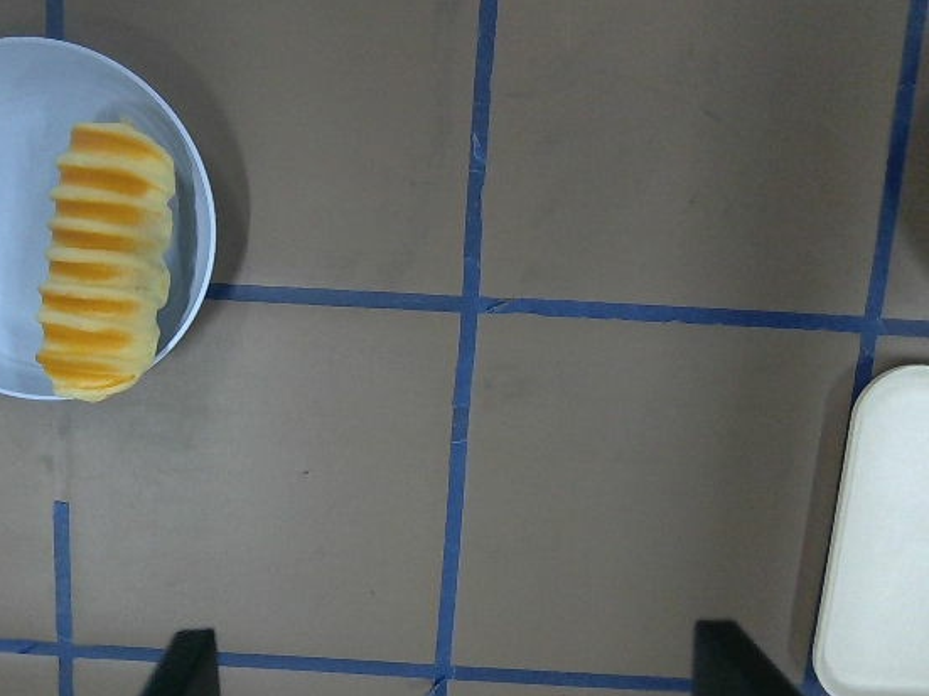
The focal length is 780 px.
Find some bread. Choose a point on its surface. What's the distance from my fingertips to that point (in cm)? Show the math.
Where the fingertips would meet: at (452, 648), depth ≈ 16.0 cm
Bread: at (107, 289), depth ≈ 41.2 cm
Forward = object depth − fingertip depth = 41.2 − 16.0 = 25.2 cm
Right of the fingertips ≈ -16.5 cm
Down from the fingertips ≈ -9.5 cm
Total distance = √(forward² + right² + down²) = √(25.2² + (-16.5)² + (-9.5)²) = 31.6 cm
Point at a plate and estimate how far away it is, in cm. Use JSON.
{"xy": [870, 651], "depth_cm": 49.6}
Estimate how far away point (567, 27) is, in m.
0.44
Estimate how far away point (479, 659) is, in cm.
50.6
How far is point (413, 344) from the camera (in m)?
0.47
